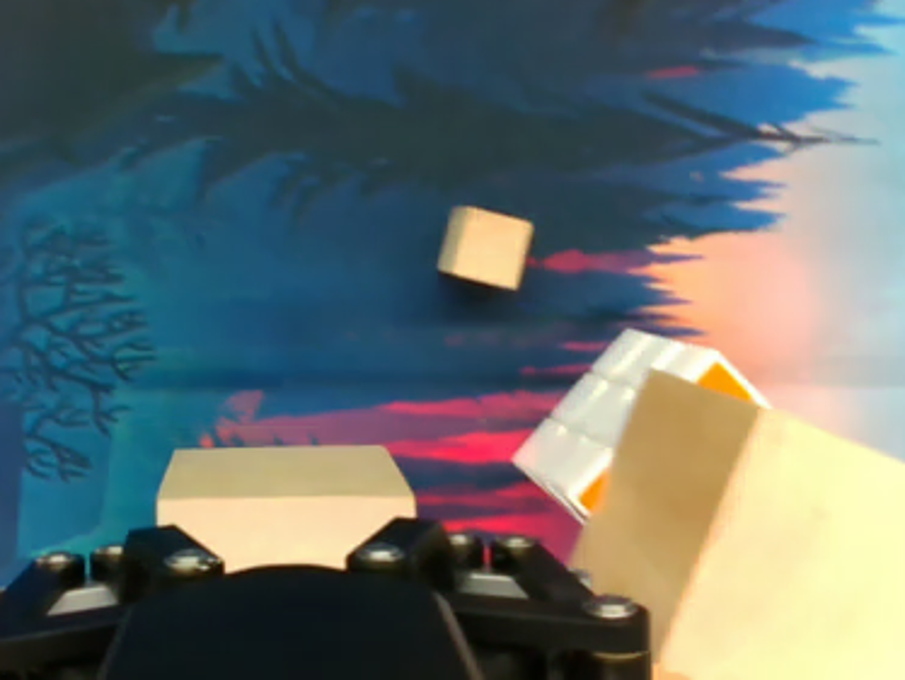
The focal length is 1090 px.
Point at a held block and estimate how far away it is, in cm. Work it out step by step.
Pixel: (284, 502)
Edges: (155, 510), (414, 505)
Size in pixels = sqrt((414 - 155)^2 + (510 - 505)^2) = 259 px
Real size ≈ 5.9 cm
Depth = focal length * real size / size in pixels = 1090 * 5.9 / 259 = 24.8 cm
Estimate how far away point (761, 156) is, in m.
0.344
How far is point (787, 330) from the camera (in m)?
0.346
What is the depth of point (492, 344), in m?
0.339
